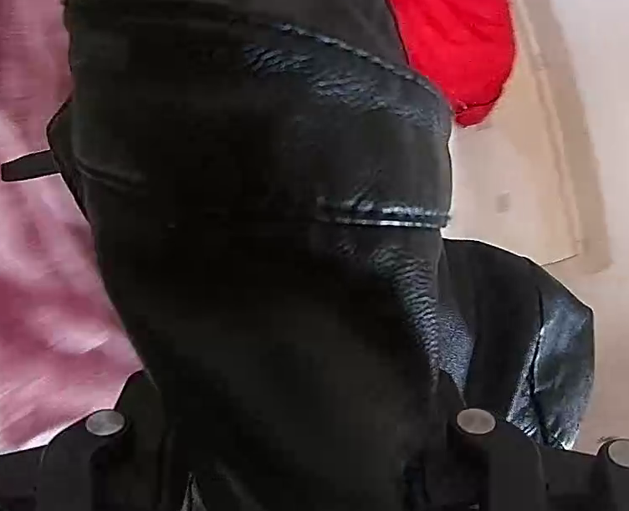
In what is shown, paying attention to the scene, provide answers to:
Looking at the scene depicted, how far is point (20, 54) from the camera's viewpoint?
31.7 centimetres

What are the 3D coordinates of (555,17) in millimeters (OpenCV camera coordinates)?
(706, -651, 1243)

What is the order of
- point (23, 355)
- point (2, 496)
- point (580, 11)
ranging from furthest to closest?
point (580, 11) > point (23, 355) > point (2, 496)

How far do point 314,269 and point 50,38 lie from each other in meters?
0.38

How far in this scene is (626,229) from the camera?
1.38 m

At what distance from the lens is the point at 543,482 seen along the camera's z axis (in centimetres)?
6.7

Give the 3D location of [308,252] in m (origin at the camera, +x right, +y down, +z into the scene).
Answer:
(-0.001, -0.001, 0.081)

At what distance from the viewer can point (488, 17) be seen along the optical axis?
1054 mm

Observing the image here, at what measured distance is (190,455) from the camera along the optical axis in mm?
82

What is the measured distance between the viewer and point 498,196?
143.7cm

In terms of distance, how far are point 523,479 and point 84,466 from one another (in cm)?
6.6

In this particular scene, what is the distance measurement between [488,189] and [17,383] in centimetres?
137.4

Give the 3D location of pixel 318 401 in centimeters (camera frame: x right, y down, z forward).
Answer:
(0.1, 2.3, 7.8)

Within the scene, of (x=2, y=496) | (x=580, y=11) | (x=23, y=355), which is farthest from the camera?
(x=580, y=11)

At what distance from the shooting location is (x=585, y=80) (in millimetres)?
1279

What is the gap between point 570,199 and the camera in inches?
54.17

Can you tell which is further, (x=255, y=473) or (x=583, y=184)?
(x=583, y=184)

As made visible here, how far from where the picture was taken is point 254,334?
79 mm

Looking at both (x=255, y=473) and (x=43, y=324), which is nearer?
(x=255, y=473)

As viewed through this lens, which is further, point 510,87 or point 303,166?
point 510,87

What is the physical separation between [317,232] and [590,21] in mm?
1527

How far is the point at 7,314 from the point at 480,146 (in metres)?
1.34
